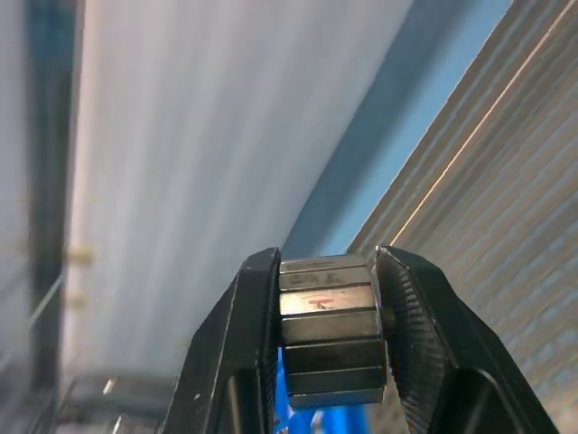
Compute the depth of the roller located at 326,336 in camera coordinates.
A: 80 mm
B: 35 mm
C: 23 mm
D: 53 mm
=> A
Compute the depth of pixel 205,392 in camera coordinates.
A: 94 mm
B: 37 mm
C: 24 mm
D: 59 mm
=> D
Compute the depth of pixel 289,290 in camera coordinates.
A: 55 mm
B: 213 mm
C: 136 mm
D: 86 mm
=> D
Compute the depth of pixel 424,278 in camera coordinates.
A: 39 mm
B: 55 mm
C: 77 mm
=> C
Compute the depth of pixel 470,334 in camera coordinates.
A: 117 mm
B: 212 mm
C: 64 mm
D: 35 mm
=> C
